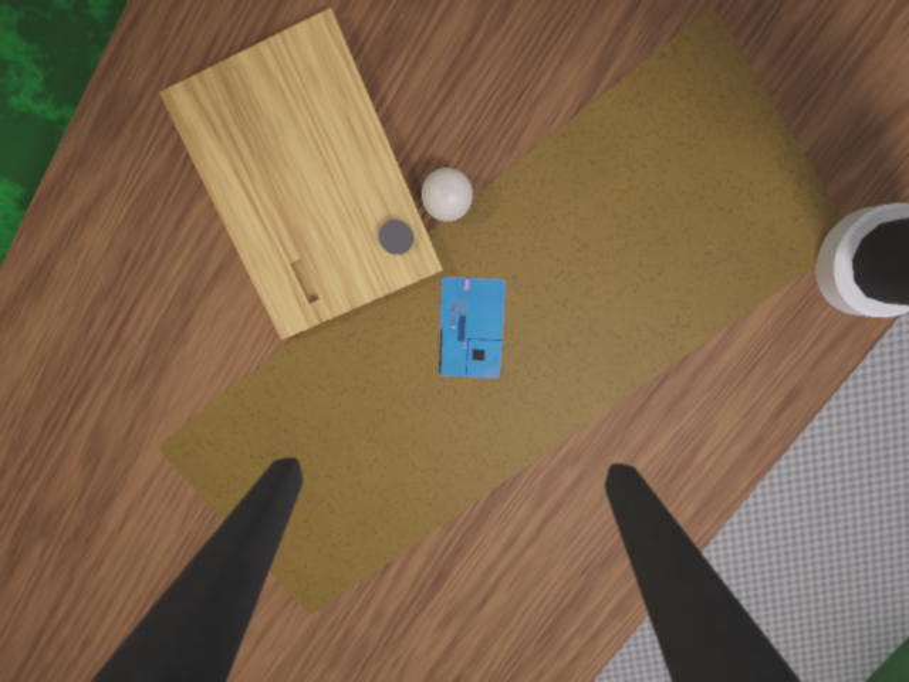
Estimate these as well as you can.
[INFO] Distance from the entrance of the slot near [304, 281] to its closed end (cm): 1.0
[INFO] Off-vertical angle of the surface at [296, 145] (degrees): 90
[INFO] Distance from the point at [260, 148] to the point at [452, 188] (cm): 15.7
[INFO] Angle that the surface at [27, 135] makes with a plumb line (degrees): 0
